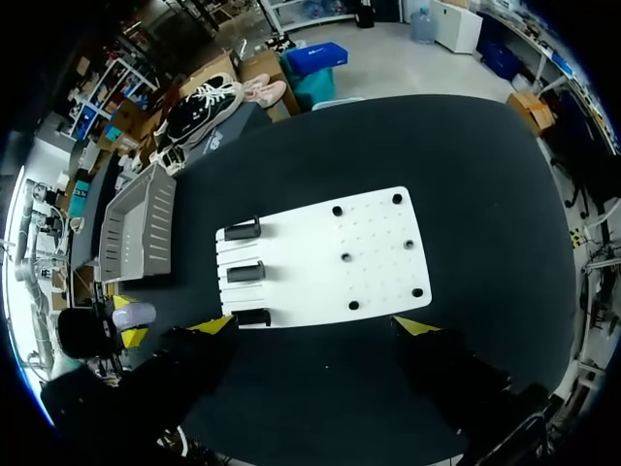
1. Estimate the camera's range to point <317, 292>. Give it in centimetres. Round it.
Approx. 26 centimetres.
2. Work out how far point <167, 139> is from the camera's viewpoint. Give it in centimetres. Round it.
Approx. 52 centimetres.
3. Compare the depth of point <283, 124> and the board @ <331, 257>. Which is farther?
Point <283, 124>.
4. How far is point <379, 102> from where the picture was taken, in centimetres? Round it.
Approx. 29 centimetres.
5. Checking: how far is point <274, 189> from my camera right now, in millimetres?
Approx. 306 millimetres.
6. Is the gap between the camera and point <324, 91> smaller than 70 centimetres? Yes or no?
No.
